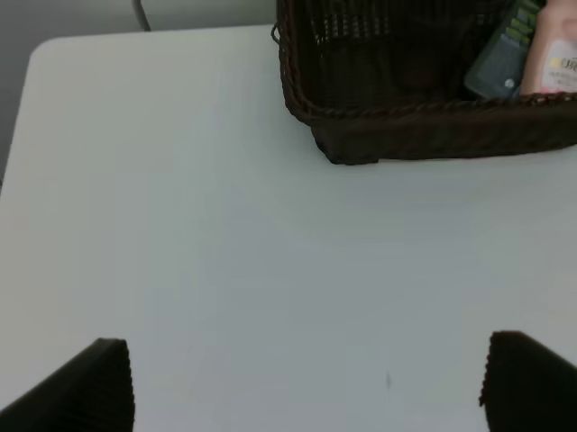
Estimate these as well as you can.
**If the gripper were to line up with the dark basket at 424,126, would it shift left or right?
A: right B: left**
A

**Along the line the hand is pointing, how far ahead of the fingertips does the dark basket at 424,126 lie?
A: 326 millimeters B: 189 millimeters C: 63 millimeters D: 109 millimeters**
A

